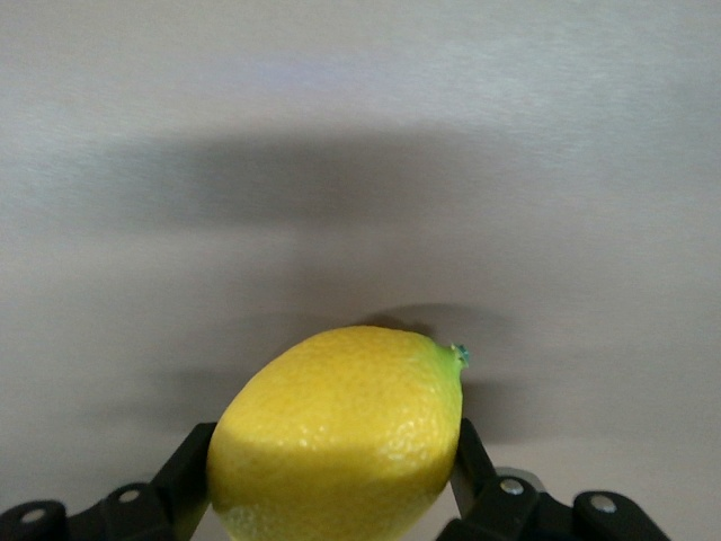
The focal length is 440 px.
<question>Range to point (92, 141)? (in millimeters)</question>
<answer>143 millimeters</answer>
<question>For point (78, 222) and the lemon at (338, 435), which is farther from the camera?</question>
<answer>Point (78, 222)</answer>
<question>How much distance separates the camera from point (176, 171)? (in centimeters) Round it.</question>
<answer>14 centimeters</answer>
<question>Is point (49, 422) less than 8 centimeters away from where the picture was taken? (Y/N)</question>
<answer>N</answer>
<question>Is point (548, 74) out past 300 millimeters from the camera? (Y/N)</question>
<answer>N</answer>
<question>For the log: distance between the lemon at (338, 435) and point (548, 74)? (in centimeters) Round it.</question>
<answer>12 centimeters</answer>
